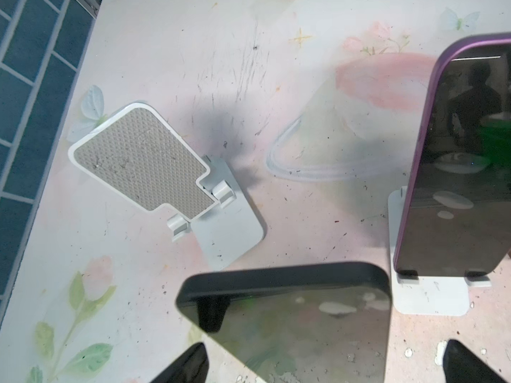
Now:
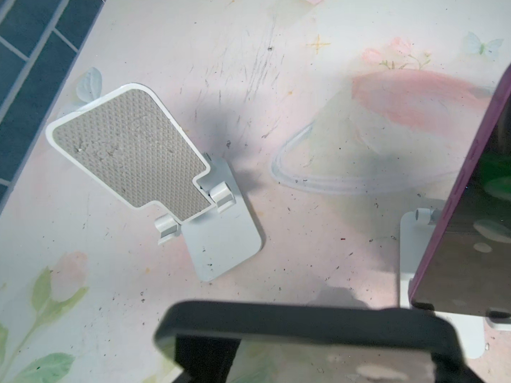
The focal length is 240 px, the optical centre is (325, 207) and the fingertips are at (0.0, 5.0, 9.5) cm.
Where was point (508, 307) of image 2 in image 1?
[484, 267]
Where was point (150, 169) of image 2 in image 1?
[157, 176]
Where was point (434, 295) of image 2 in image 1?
[416, 262]
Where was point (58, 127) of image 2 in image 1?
[78, 149]
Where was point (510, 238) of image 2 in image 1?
[467, 205]
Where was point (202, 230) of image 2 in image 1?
[209, 225]
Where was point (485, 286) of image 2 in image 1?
[457, 249]
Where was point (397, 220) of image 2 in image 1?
[385, 199]
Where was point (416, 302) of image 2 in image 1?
[401, 269]
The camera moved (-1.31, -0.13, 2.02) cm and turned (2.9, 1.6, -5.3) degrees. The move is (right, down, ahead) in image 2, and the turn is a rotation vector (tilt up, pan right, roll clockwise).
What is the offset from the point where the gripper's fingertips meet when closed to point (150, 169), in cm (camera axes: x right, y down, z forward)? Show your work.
Same point in image 1: (157, 176)
Lens distortion: small
Corrected for the turn = (157, 176) rotated by (-2.9, -1.6, 5.3) degrees = (151, 172)
Parallax in y = 172 − 169 = 3 px, too small to triangulate
Estimated depth ≈ 16.9 cm
Right of the camera = (x − centre x) × depth ÷ focal length = (150 − 325) × 16.9 ÷ 240 = -12.3 cm
Down from the camera = (y − centre y) × depth ÷ focal length = (169 − 207) × 16.9 ÷ 240 = -2.7 cm
Offset = (right, down, depth) − fingertips = (-12.3, -2.7, 16.9) − (0.0, 5.0, 9.5) = (-12.3, -7.7, 7.4) cm
Is that point where the fingertips would close? no
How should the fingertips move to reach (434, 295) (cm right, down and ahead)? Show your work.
Same point in image 1: (416, 262)
Lens distortion: small
Corrected for the turn = (416, 262) rotated by (-2.9, -1.6, 5.3) degrees = (404, 282)
Parallax in x = 404 − 434 = -30 px
Pixels from centre = 404 − 325 = 79 px
Depth = (focal length × move right − pixels from centre × move ahead) ÷ parallax = (240 × (-1.31) − 79 × 2.02) ÷ (-30) = (-314.4 − 159.58) ÷ (-30) = -473.98 ÷ (-30) = 15.8 cm
Right of the camera ≈ 7.2 cm
Down from the camera ≈ 5.4 cm
Offset = (right, down, depth) − fingertips = (7.2, 5.4, 15.8) − (0.0, 5.0, 9.5) = (7.2, 0.4, 6.3) cm
Is that point where the fingertips would close? no
